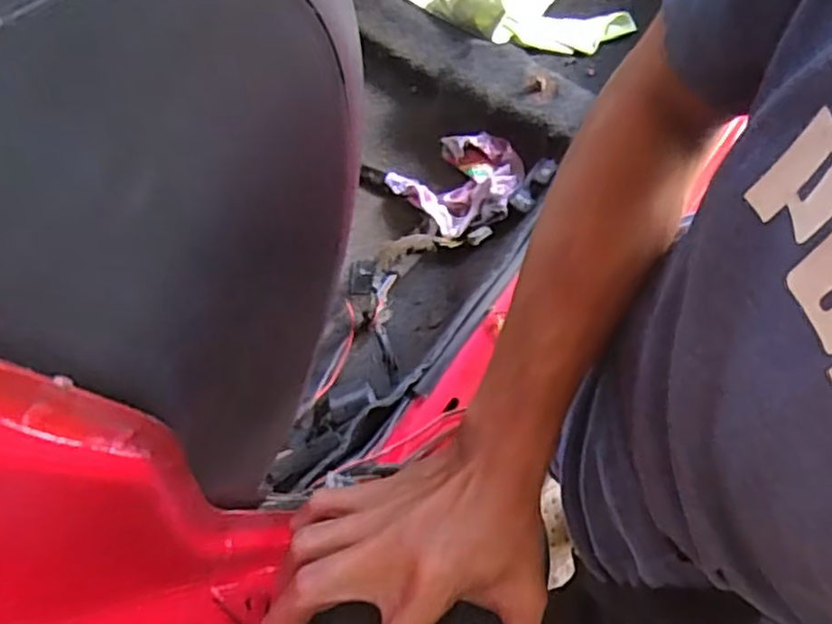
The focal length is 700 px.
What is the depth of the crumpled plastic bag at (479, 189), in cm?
79.4
